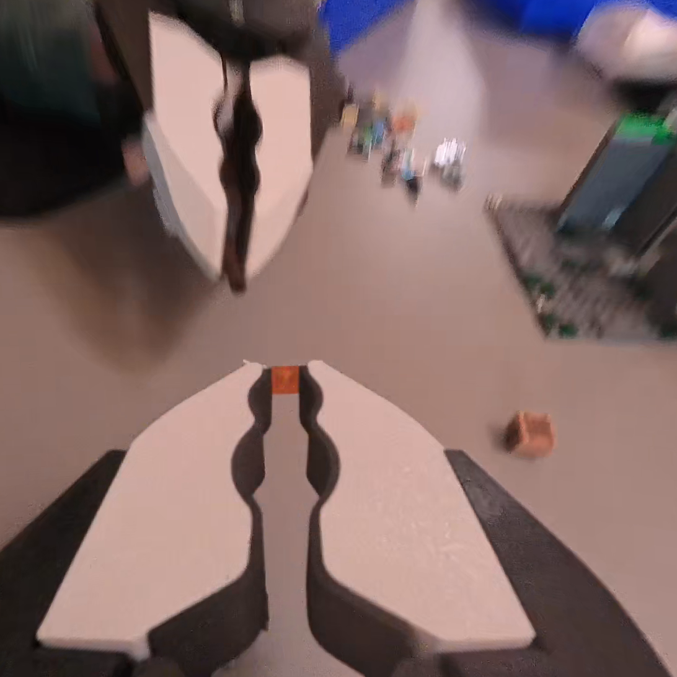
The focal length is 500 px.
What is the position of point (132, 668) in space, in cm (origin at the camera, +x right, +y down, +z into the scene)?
(-2.6, 4.1, 5.5)

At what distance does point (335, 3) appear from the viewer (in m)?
0.440

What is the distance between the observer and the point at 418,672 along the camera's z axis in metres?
0.056

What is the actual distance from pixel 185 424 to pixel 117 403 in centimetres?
14.4

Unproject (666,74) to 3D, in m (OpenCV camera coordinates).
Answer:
(0.292, -0.233, 0.528)

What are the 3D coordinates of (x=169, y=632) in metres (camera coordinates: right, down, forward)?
(-0.022, 0.038, 0.058)

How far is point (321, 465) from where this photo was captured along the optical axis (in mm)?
99

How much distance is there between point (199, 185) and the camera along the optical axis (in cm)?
17.4

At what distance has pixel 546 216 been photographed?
1.261ft

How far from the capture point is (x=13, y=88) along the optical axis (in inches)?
12.17

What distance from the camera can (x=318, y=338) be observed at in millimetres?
274

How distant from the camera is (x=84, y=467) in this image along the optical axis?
0.198 meters

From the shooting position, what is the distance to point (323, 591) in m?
0.067
